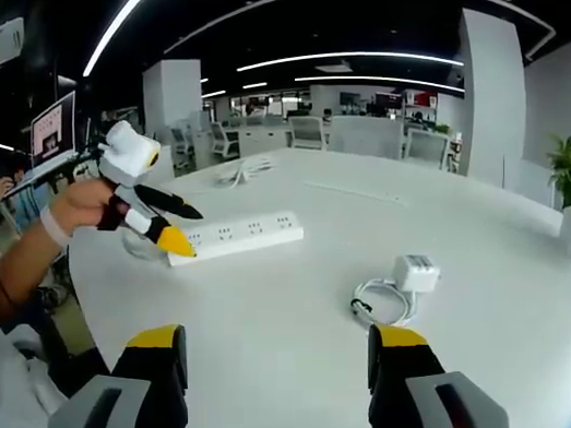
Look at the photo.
How far back from the lens is the point at <228, 147>?
A: 347.1 cm B: 238.0 cm C: 506.3 cm D: 163.2 cm
-> A
How far is the point at <393, 76> from me, looking through this camera?
A: 216.0 cm B: 417.5 cm
-> B
Say the depth of the point at <214, 308>.
A: 22.5 cm B: 7.1 cm C: 15.3 cm D: 10.4 cm
-> A
Tell me the distance between the camera and the point at <337, 353>.
A: 5.8 cm B: 17.2 cm C: 12.0 cm D: 8.4 cm
-> B
Between the point at <80, 240> and the point at <439, 345>, what's closest to the camera?
A: the point at <439, 345> B: the point at <80, 240>
-> A
depth from camera for the point at <147, 270>
A: 47.5 cm B: 79.4 cm C: 28.4 cm
-> C
